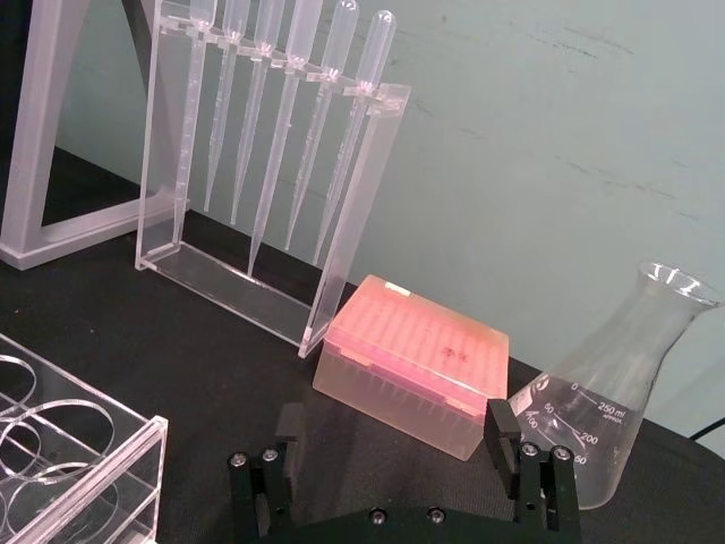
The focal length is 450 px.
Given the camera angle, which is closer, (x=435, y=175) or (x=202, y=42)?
(x=202, y=42)

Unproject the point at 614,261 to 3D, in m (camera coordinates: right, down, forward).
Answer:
(0.347, -0.016, 0.609)

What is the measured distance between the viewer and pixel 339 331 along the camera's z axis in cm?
27.1

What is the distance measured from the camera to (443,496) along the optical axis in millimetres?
252

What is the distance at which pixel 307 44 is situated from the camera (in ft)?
0.830

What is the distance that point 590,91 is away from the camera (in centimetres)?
54.4

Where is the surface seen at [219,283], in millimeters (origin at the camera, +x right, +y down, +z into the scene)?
(-114, 9, 356)

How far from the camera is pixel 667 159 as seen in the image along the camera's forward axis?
21.42 inches

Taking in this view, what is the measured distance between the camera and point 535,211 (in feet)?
2.028

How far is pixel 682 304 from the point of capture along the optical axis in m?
0.224

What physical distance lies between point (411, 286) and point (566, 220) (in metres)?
0.254

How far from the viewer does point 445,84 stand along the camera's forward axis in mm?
594

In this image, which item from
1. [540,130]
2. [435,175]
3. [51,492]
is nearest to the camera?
[51,492]

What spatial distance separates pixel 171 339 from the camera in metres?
0.297

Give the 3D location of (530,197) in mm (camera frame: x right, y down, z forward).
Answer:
(233, -104, 613)

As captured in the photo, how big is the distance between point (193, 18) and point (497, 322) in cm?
58.8

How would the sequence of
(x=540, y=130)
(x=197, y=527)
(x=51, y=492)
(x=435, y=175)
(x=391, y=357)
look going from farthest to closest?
1. (x=435, y=175)
2. (x=540, y=130)
3. (x=391, y=357)
4. (x=197, y=527)
5. (x=51, y=492)

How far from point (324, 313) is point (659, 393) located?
648 millimetres

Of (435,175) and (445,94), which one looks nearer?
(445,94)

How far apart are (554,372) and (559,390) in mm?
14

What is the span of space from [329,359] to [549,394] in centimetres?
13.4

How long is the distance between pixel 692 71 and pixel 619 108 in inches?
3.07

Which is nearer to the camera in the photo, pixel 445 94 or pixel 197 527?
pixel 197 527
